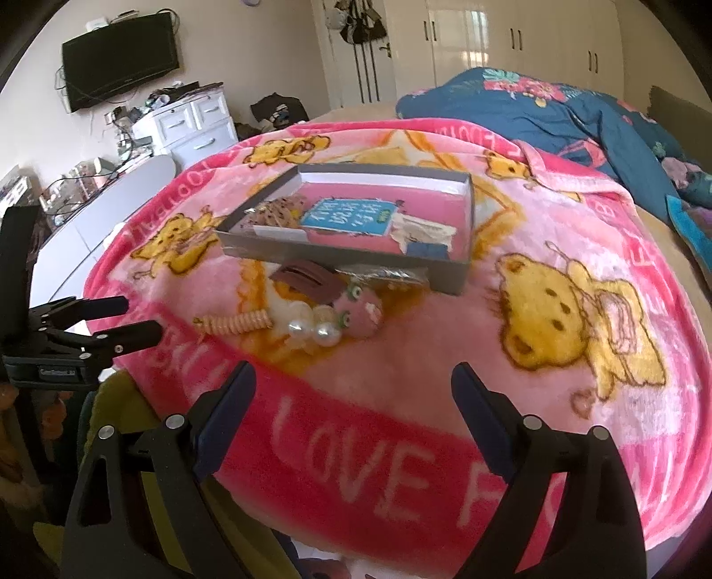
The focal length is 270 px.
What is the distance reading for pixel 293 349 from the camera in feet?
0.718

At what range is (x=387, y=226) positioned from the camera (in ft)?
1.097

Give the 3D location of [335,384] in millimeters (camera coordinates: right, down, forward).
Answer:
(-14, 68, 195)

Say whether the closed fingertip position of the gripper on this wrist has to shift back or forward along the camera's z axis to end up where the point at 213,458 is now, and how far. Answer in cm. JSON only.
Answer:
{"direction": "back", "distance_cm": 6.4}

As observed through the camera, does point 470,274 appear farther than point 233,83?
No

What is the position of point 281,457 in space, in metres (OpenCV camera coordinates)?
(-0.051, 0.115, 0.162)

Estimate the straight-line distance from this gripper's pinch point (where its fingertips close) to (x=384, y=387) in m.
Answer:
0.069

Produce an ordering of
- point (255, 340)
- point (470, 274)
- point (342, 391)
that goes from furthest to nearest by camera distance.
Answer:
point (470, 274)
point (255, 340)
point (342, 391)

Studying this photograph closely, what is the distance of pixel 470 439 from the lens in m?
0.150

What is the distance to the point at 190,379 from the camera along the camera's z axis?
0.199 metres

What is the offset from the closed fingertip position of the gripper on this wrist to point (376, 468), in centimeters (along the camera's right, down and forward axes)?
(1.3, 7.4, 1.7)

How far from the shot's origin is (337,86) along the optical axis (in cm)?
273.2

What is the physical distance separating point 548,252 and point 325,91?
359.1 cm

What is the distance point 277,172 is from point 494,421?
0.594 metres

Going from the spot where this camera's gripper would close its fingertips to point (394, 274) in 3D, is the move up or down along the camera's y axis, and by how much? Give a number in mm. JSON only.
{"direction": "up", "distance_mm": 52}

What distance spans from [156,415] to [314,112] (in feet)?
11.127

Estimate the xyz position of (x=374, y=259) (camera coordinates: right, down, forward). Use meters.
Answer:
(0.019, -0.030, 0.250)

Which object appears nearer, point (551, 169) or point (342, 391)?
point (342, 391)

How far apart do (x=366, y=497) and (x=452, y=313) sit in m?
0.164

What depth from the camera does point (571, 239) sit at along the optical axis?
0.277m

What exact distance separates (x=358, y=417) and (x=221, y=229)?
11.45 inches

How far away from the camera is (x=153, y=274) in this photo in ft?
1.129

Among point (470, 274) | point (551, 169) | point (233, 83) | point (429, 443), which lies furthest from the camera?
point (233, 83)

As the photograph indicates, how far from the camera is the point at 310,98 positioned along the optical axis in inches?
100.29

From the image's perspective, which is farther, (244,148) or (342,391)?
(244,148)

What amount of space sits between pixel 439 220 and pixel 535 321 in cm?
18.4

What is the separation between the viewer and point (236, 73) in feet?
5.032
